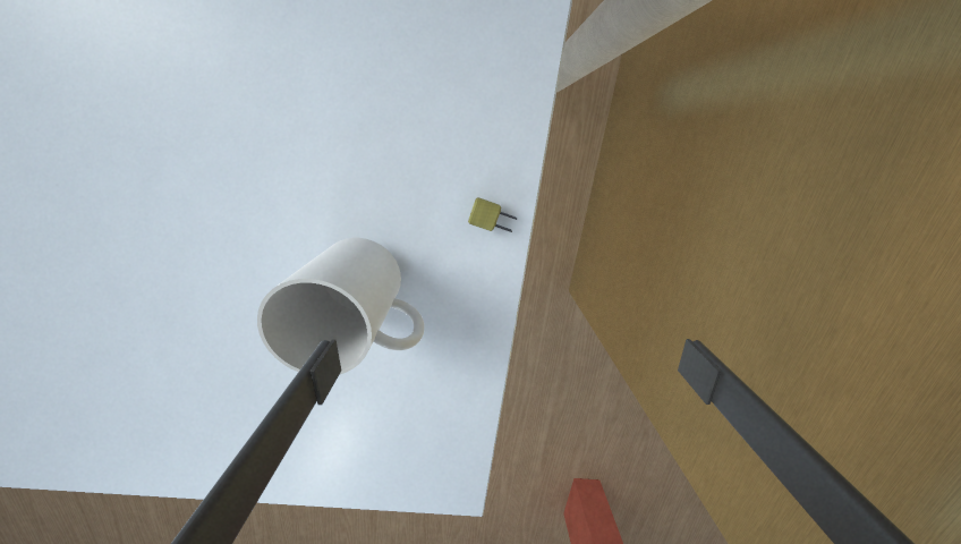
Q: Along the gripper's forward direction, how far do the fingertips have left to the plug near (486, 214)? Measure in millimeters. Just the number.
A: 225
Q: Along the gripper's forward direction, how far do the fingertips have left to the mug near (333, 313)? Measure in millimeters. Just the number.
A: 214
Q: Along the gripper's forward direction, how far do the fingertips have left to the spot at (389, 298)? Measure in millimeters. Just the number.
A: 187
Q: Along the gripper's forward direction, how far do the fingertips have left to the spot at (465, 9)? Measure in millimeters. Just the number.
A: 246
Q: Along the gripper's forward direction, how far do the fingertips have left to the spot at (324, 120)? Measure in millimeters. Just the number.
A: 242
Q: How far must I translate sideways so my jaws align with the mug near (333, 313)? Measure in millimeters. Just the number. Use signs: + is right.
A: -153
